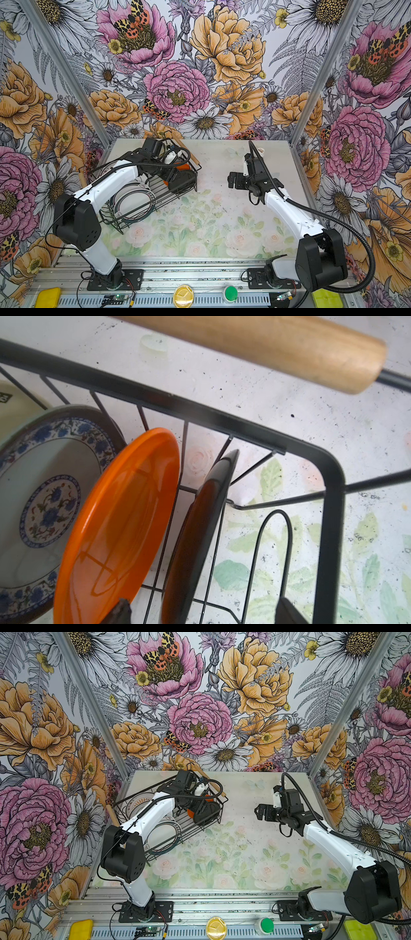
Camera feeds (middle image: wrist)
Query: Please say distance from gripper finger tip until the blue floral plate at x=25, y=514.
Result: 0.129 m
